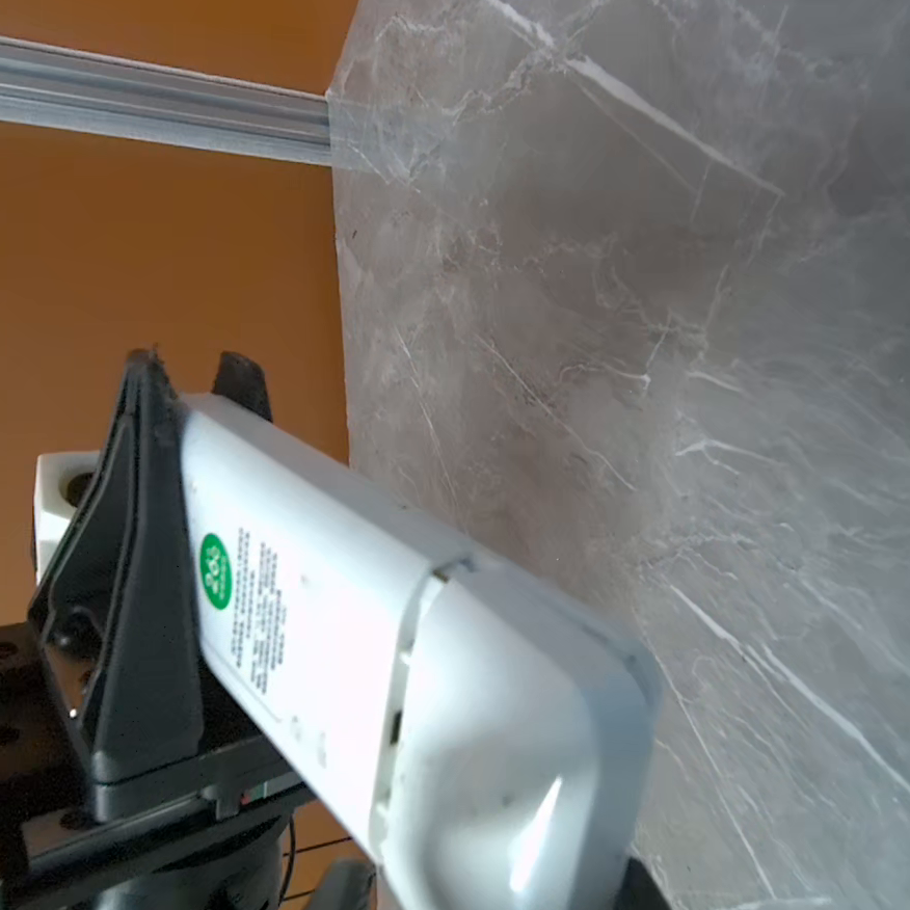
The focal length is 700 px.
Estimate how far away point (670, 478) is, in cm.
23.0
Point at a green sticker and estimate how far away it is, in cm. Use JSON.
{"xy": [218, 581], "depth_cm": 14.4}
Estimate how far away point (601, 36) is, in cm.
25.6
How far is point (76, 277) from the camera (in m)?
0.59
